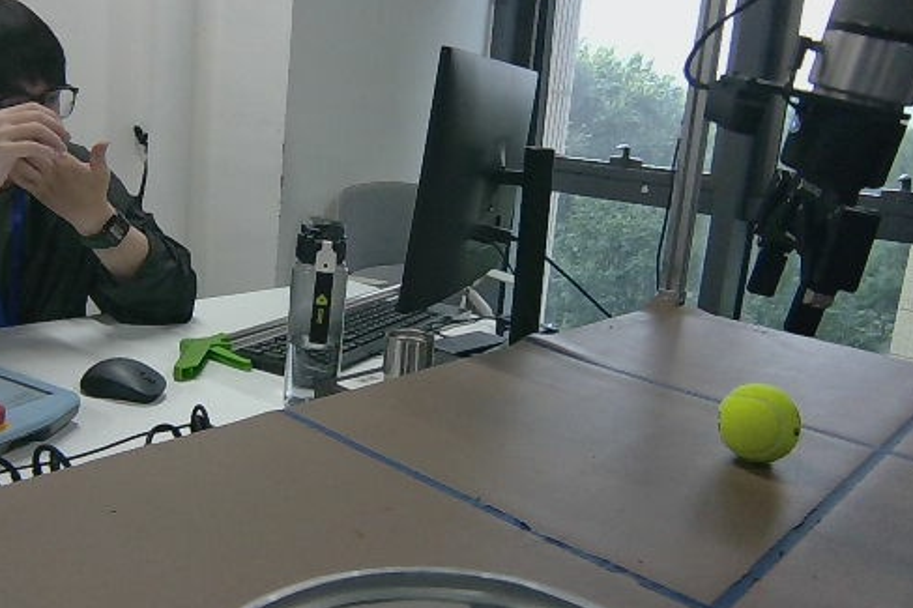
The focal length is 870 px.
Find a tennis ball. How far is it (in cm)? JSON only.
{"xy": [756, 414], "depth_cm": 73.4}
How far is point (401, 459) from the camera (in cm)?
70.9
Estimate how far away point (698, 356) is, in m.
1.089
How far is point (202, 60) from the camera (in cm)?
259.7
